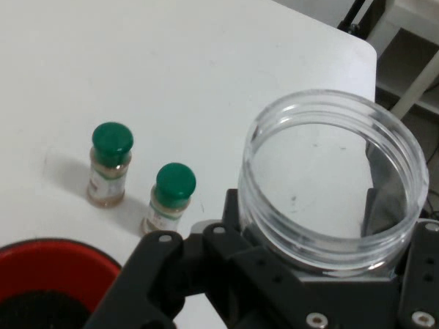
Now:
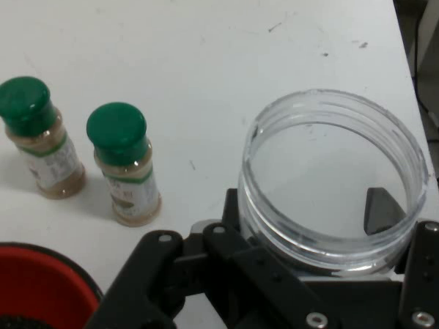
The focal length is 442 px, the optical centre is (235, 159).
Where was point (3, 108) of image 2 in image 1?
[101, 144]
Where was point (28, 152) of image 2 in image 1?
[99, 173]
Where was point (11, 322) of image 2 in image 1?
[58, 295]
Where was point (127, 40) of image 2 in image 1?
[171, 89]
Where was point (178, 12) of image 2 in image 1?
[214, 76]
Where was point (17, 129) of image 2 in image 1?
[101, 159]
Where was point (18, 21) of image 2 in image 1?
[87, 45]
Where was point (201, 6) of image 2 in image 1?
[233, 77]
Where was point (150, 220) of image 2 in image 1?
hidden
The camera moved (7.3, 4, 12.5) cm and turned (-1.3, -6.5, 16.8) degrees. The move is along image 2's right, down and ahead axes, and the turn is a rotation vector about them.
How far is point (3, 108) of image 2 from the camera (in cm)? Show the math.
Same point in image 1: (101, 144)
Lens distortion: small
Without the rotation = (101, 144) rotated by (1.3, 6.5, -16.8) degrees = (153, 166)
Parallax in x = 153 − 3 = 150 px
Pixels from centre = 153 − 235 = -82 px
Depth = (focal length × move right − pixels from centre × move ahead) / parallax = (442 × 7.3 − (-82) × 12.5) / 150 = (3226.6 − (-1025)) / 150 = 4251.6 / 150 = 28.3 cm
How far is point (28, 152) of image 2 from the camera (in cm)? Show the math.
Same point in image 1: (99, 173)
Lens distortion: small
Without the rotation = (99, 173) rotated by (1.3, 6.5, -16.8) degrees = (160, 193)
Parallax in x = 160 − 28 = 132 px
Pixels from centre = 160 − 235 = -75 px
Depth = (focal length × move right − pixels from centre × move ahead) / parallax = (442 × 7.3 − (-75) × 12.5) / 132 = (3226.6 − (-937.5)) / 132 = 4164.1 / 132 = 31.5 cm
